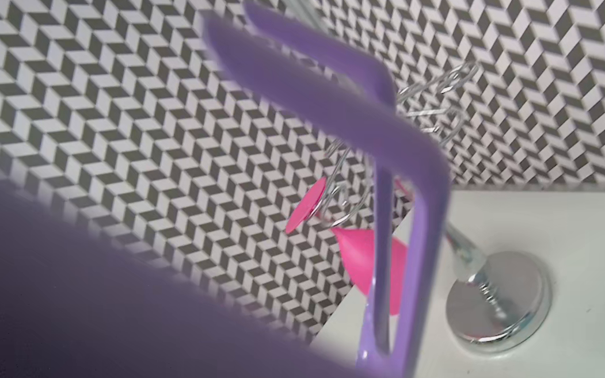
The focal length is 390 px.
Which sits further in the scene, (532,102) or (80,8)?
(80,8)

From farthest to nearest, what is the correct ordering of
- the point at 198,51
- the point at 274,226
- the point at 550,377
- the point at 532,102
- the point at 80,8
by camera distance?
the point at 274,226
the point at 198,51
the point at 80,8
the point at 532,102
the point at 550,377

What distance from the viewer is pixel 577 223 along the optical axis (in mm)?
471

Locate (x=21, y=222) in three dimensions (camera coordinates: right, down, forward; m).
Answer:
(-0.036, 0.005, 0.055)

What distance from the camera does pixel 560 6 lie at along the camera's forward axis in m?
0.420

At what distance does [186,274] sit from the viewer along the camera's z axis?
0.718 metres

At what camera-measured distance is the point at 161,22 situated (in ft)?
2.264

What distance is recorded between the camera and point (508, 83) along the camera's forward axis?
0.535 meters

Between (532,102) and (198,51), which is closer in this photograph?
(532,102)

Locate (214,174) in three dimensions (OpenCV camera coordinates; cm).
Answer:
(-15.2, -2.1, 73.1)

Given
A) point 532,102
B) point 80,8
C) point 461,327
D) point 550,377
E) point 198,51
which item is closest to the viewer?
point 550,377

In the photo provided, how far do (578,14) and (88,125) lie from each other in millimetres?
688

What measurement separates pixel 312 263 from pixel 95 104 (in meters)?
0.463

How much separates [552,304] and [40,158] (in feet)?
2.411

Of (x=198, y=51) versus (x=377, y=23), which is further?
(x=198, y=51)

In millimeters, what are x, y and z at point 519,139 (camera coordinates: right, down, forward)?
(352, -73, 585)

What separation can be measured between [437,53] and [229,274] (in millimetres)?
518

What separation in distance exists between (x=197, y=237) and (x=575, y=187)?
0.646m

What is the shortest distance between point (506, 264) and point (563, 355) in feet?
0.476

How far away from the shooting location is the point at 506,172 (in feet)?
2.151

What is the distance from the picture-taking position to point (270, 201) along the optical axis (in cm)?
77.6

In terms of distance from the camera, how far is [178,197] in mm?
709

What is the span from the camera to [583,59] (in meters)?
0.436
